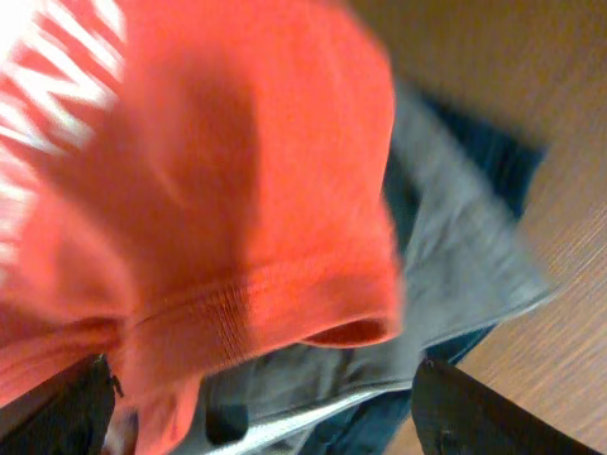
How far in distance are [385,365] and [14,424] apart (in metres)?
0.170

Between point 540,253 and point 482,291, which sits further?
point 540,253

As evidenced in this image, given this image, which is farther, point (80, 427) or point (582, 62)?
point (582, 62)

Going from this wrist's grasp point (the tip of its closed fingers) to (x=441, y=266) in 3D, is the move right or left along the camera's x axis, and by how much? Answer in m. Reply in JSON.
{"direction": "right", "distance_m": 0.072}

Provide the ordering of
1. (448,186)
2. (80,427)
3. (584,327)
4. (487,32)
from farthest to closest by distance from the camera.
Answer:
1. (487,32)
2. (584,327)
3. (448,186)
4. (80,427)

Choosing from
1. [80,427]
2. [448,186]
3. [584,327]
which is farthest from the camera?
[584,327]

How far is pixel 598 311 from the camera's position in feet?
0.700

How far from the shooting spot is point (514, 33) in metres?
0.239

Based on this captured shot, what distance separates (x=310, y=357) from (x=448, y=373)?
0.123 meters

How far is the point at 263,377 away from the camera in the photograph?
0.659 ft

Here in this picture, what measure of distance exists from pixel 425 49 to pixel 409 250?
13.8 centimetres

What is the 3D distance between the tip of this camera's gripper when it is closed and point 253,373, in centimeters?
11.1

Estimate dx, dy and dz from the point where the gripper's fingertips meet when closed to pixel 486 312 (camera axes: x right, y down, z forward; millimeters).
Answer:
(92, 4, 100)

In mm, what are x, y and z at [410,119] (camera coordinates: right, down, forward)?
(48, -49, 192)

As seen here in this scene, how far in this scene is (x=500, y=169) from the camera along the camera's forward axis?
0.219 meters

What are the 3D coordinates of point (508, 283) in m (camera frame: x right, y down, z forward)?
(0.090, 0.025, 0.190)

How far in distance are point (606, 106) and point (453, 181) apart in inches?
3.94

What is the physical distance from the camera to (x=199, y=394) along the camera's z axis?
0.186m

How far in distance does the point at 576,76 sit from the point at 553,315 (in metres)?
0.124

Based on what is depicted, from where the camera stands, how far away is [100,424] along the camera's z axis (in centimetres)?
8.6

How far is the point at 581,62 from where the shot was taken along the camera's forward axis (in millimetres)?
227

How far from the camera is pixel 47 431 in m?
0.064

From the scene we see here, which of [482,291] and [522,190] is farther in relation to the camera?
[522,190]

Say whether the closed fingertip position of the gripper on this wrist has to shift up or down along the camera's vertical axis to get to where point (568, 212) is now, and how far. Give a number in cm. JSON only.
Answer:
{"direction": "up", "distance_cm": 4.2}

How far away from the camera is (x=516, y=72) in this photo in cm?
23.8

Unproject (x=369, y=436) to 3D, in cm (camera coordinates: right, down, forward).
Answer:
(3.5, 11.4, 22.7)

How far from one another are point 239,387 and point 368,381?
0.062 m
